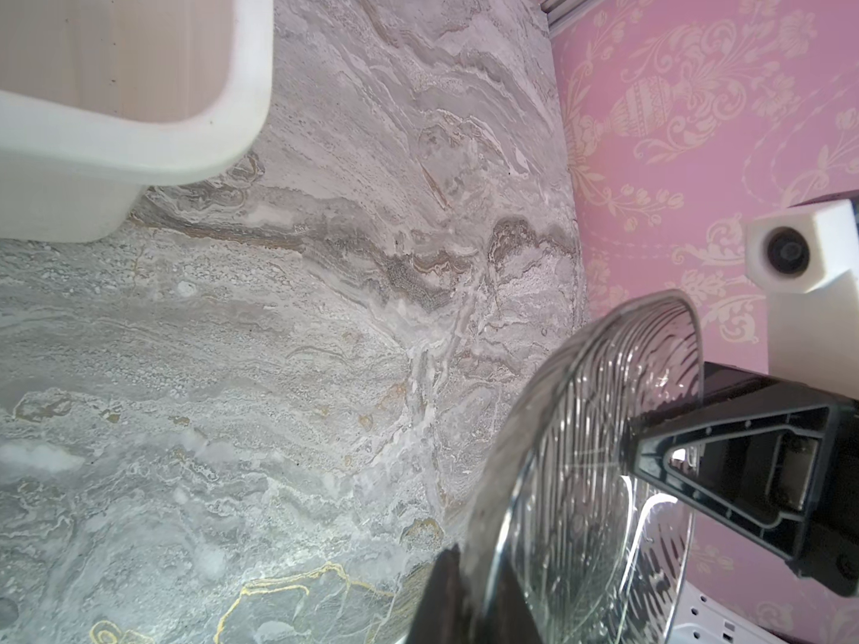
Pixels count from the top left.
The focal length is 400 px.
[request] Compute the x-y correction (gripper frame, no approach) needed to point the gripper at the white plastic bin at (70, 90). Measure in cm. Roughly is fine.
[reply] 23 cm left / 11 cm up
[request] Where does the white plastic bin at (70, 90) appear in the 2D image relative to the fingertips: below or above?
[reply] above
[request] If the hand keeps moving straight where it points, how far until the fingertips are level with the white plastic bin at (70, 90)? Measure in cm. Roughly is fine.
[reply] 21 cm
